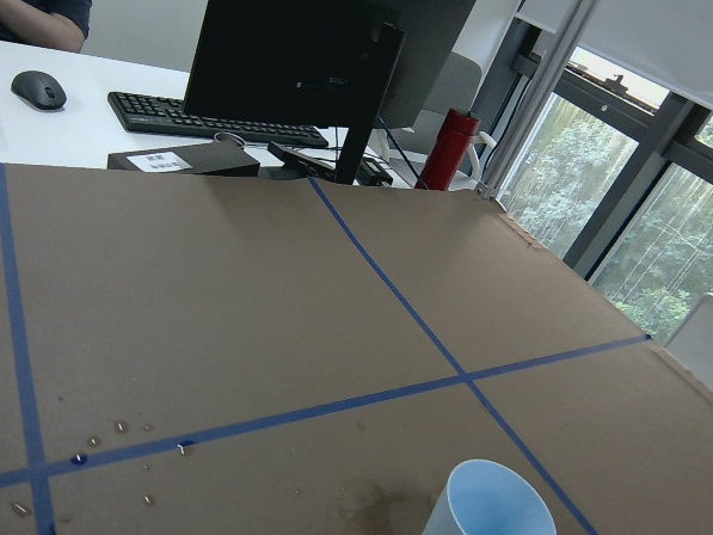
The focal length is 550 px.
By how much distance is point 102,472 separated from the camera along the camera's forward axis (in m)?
0.372

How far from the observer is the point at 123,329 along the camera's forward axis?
479mm

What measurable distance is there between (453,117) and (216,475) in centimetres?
80.6

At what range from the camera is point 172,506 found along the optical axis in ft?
1.215

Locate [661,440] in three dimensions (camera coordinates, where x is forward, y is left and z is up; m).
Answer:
(0.624, -0.344, -0.195)

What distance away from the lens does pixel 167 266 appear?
566 mm

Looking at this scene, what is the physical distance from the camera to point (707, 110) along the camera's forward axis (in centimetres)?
200.5

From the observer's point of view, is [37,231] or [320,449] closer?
[320,449]

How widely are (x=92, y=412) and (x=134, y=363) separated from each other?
0.057 metres

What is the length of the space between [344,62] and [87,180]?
18.25 inches

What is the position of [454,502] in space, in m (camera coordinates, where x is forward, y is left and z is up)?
(0.394, -0.070, -0.167)

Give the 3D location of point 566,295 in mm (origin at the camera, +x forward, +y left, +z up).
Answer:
(837, -318, -43)

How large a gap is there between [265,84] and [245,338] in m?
0.477

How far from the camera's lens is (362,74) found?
0.926 meters

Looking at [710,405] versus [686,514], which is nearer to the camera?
[686,514]

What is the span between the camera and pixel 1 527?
1.066 feet

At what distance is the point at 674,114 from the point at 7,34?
2.150m

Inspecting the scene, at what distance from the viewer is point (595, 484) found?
52.9cm

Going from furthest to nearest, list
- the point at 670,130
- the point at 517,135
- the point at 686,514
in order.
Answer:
the point at 670,130 → the point at 517,135 → the point at 686,514

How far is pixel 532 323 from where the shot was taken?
73.3 cm

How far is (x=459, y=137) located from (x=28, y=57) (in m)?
0.868

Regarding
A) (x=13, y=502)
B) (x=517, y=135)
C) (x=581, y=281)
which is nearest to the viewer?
(x=13, y=502)

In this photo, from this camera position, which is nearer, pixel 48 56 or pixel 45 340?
pixel 45 340
